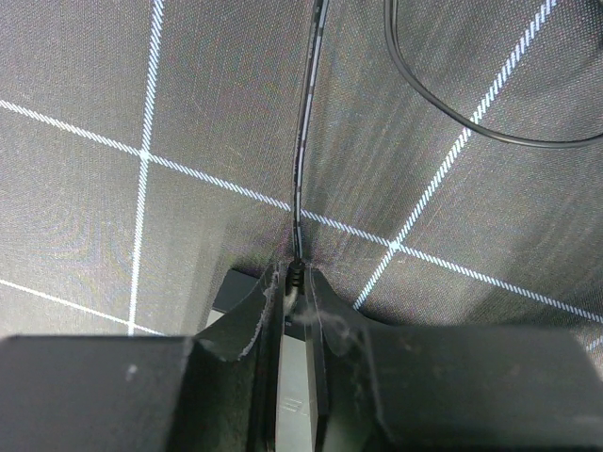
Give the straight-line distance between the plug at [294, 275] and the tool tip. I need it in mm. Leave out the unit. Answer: 2
